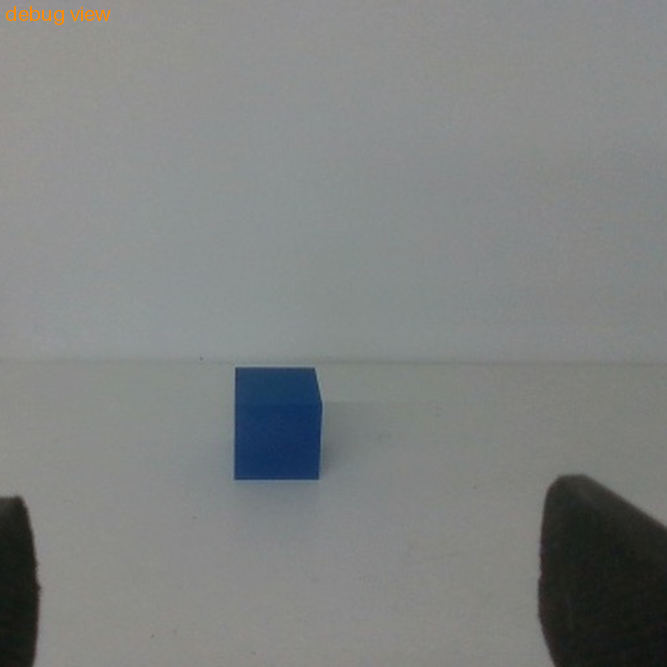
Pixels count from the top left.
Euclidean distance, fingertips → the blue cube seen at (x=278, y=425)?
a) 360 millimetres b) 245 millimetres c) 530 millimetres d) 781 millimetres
a)
